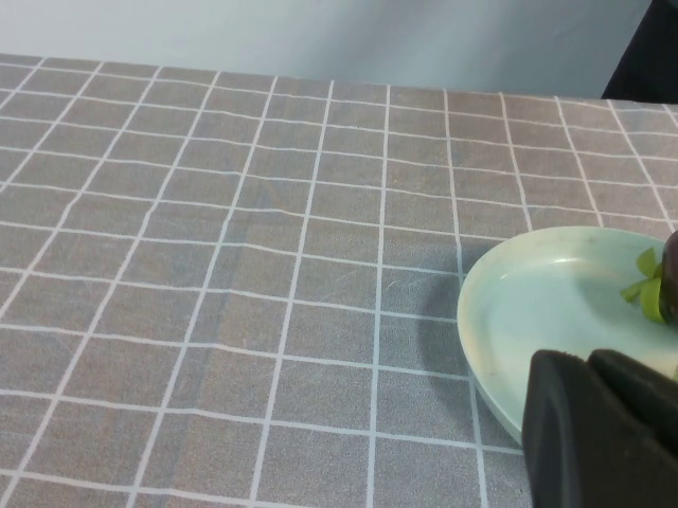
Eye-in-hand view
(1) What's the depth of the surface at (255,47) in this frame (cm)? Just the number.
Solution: 67.6
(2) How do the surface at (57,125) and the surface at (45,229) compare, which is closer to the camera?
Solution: surface at (45,229)
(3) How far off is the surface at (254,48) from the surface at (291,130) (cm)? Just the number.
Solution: 22.7
